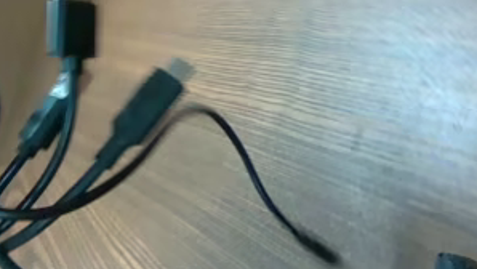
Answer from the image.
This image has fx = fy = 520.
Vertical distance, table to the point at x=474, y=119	0 centimetres.
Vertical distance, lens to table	21 centimetres.
